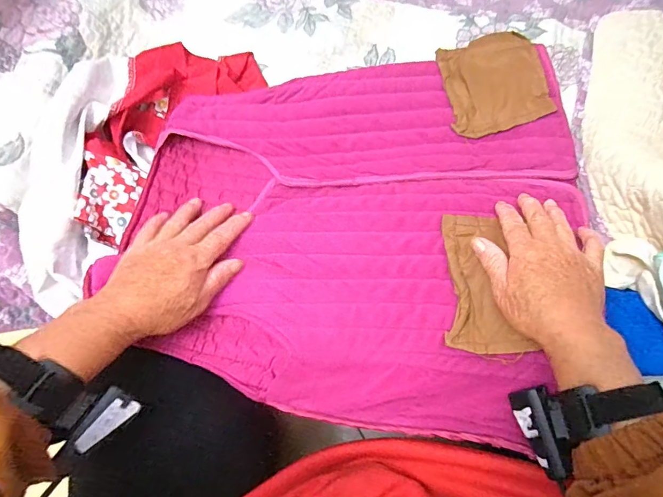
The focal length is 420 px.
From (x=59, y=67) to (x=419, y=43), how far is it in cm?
44.9

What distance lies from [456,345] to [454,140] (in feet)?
0.766

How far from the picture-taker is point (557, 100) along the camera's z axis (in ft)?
1.548

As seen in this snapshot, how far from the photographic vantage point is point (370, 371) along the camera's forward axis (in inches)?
15.62

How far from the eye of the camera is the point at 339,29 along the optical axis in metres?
0.599

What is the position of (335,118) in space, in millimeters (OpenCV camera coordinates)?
(6, -156, 504)

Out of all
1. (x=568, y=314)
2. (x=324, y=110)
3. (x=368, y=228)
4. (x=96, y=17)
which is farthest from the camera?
(x=96, y=17)

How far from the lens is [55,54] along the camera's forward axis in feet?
1.781

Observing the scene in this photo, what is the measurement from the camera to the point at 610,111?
46.2cm

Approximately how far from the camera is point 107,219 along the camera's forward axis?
472 mm

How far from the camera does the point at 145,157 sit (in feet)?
1.774

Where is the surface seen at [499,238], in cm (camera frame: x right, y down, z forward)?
(17.1, -1.1, 41.3)

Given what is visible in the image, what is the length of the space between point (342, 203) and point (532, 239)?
0.201m

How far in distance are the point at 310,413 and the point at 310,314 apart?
92 mm

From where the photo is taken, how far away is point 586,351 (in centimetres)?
29.7

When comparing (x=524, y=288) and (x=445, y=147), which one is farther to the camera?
(x=445, y=147)

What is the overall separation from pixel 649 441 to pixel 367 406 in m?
0.219

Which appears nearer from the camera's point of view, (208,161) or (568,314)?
(568,314)

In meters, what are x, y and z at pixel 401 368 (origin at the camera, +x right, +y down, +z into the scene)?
(0.066, 0.114, 0.391)

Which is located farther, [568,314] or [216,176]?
[216,176]

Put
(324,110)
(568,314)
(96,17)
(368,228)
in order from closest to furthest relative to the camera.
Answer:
(568,314)
(368,228)
(324,110)
(96,17)

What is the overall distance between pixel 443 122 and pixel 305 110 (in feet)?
0.545

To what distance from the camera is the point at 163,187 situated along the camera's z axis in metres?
0.502
